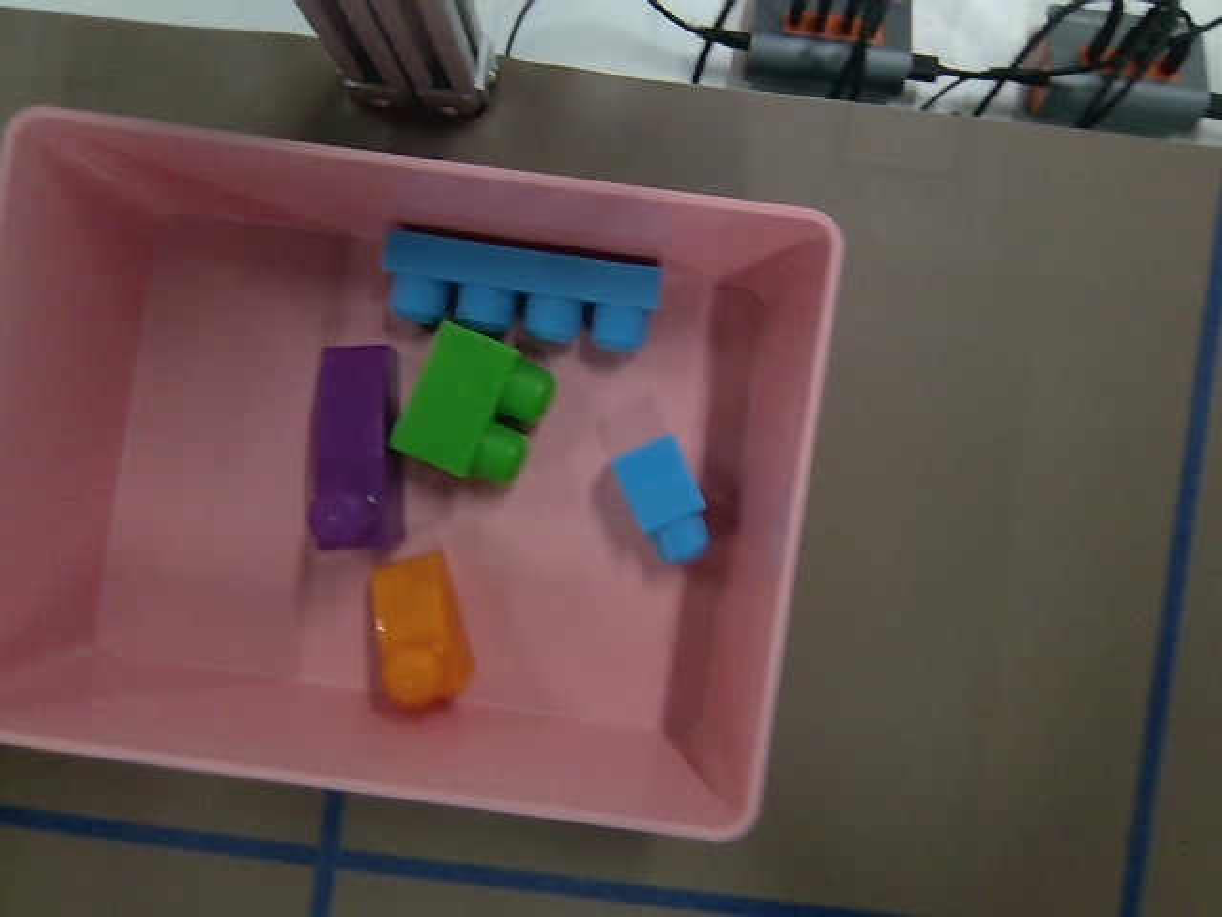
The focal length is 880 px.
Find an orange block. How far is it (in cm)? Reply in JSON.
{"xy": [417, 625], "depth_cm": 39.7}
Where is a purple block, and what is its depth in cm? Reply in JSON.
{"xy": [358, 478], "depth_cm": 38.8}
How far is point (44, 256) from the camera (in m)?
0.360
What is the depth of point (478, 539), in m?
0.430
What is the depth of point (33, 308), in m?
0.357
